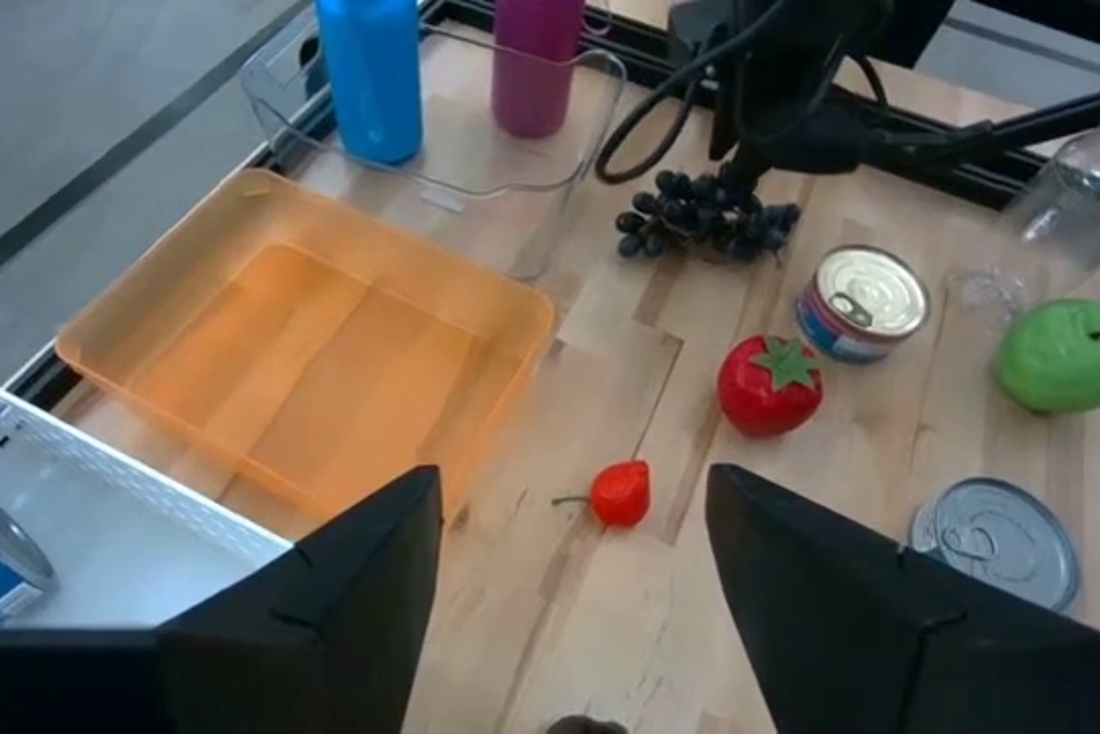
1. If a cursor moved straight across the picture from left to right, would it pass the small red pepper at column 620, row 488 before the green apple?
Yes
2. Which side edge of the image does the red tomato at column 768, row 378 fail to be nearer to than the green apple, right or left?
Right
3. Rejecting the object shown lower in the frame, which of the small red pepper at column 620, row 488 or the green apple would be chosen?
The green apple
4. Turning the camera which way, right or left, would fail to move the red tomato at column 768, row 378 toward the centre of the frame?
Left
